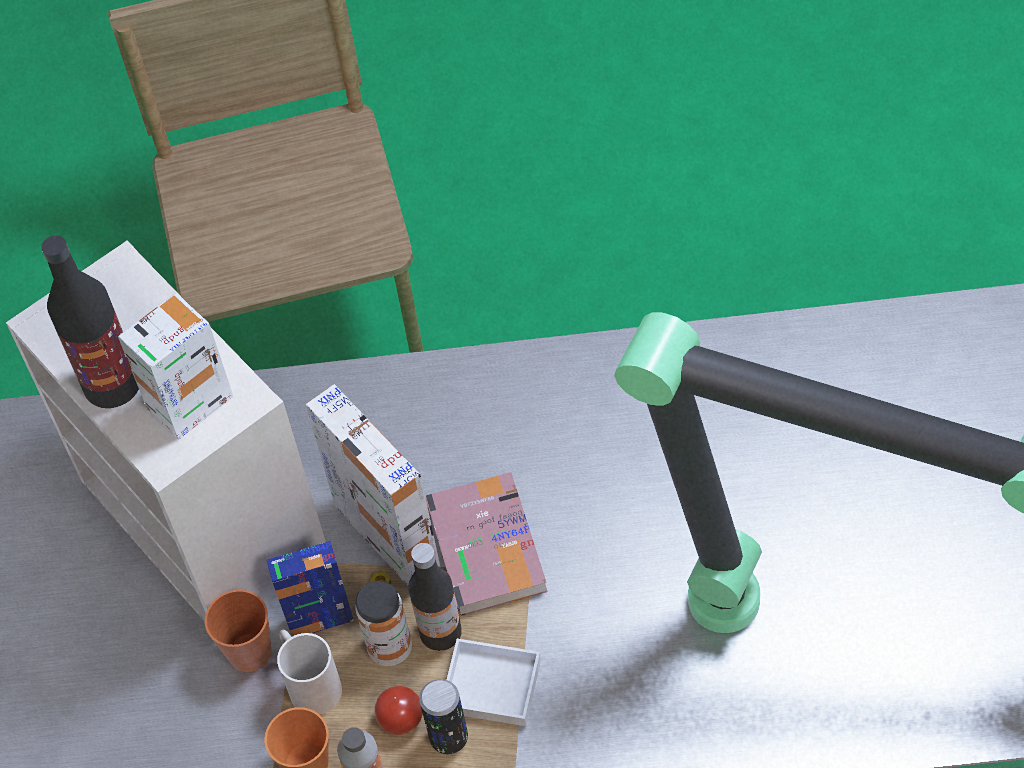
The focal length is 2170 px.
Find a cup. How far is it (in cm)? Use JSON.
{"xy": [240, 629], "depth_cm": 305.6}
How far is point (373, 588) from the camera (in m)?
2.931
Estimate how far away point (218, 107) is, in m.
4.117
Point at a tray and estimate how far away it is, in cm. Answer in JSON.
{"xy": [494, 680], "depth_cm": 300.0}
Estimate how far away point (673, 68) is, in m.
4.812
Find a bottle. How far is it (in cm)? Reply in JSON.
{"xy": [433, 601], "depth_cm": 291.5}
